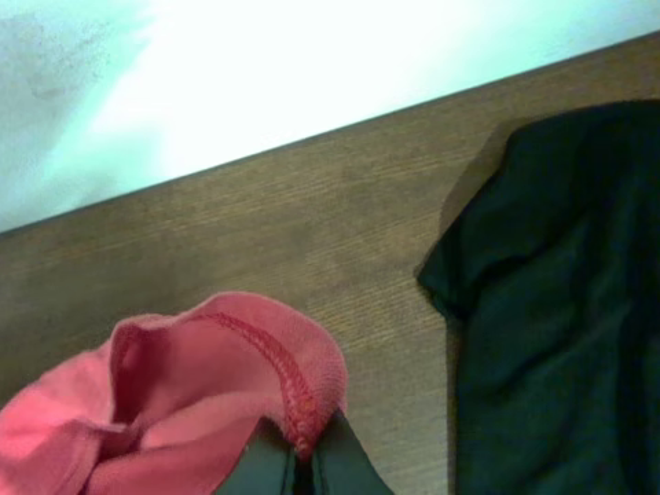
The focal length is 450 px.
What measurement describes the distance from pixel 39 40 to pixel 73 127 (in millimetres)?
63

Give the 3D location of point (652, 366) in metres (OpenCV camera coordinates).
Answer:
(0.178, 0.066, 0.257)

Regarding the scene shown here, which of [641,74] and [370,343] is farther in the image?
[641,74]

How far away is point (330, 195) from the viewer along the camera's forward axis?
0.30m

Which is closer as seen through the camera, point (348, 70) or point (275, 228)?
point (348, 70)

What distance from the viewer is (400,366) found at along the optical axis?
27.7cm

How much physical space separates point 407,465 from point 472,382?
0.06 metres

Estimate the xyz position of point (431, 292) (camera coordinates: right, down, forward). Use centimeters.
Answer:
(6.3, 2.8, 28.5)

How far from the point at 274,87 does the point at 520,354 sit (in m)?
0.21

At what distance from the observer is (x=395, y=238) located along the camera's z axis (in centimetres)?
29.5

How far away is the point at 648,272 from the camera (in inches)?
10.59

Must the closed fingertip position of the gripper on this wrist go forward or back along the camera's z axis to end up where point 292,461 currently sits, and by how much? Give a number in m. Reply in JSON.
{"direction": "back", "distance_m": 0.031}

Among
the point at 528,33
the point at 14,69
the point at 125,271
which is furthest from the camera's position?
the point at 125,271

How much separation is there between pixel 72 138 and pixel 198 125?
0.227ft

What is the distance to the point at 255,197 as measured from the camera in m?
0.30

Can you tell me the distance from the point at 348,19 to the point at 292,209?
126 millimetres

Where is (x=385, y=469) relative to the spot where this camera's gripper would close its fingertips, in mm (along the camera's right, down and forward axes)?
(39, 96, 169)

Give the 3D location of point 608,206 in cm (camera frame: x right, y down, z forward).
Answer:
(16.9, -2.5, 28.1)

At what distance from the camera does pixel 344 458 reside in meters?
0.06

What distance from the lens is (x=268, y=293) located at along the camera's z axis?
290 millimetres

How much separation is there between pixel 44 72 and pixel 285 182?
0.513 ft

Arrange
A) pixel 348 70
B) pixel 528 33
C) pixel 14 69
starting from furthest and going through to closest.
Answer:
pixel 528 33
pixel 348 70
pixel 14 69

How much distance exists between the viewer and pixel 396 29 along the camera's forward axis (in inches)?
9.23

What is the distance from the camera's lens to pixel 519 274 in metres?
0.28

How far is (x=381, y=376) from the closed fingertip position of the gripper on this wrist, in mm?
190

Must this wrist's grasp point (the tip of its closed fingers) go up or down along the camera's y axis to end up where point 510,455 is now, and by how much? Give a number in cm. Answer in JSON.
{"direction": "down", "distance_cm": 8.2}

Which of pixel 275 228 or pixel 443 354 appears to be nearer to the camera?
pixel 443 354
